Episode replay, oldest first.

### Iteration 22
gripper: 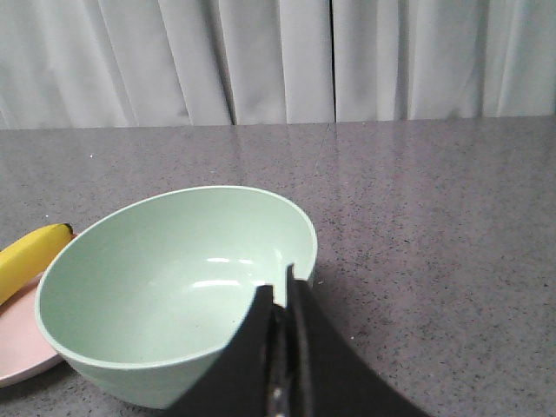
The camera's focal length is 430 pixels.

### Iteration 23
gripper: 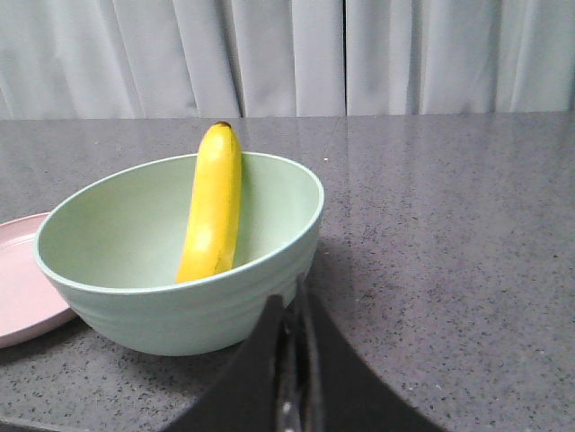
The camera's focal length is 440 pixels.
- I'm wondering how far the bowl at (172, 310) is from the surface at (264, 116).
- 0.625 m
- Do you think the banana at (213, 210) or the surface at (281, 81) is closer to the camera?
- the banana at (213, 210)
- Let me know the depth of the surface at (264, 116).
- 0.828 m
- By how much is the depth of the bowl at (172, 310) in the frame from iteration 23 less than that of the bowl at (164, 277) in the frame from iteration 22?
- 0.152 m
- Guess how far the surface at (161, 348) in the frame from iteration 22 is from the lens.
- 0.351 m
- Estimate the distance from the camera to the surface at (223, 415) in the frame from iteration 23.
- 0.065 m
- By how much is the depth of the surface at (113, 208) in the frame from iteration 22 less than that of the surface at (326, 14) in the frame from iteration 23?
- 0.128 m
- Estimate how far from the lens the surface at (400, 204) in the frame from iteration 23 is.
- 0.486 m
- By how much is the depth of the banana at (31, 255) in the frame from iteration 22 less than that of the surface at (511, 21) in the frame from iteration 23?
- 0.225 m
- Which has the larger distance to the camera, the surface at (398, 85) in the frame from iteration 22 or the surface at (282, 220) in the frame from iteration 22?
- the surface at (398, 85) in the frame from iteration 22
